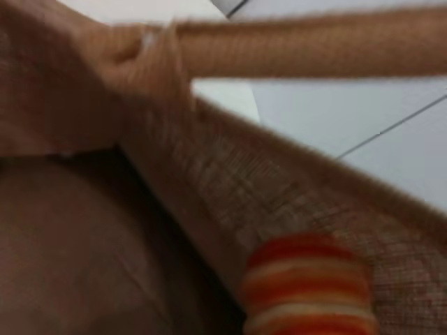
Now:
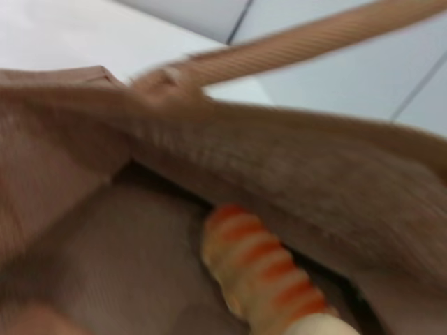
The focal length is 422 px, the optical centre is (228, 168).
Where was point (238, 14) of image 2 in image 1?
out of view
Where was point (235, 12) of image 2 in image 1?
out of view
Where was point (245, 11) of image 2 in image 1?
out of view
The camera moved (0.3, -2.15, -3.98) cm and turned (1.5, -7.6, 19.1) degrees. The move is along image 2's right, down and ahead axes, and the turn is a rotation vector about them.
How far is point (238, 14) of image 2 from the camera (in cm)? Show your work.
Match in image 1: out of view, so can't triangulate
Depth by eye ~ 80.5 cm
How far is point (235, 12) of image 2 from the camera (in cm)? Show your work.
Match in image 1: out of view, so can't triangulate
Depth by eye ~ 80.1 cm
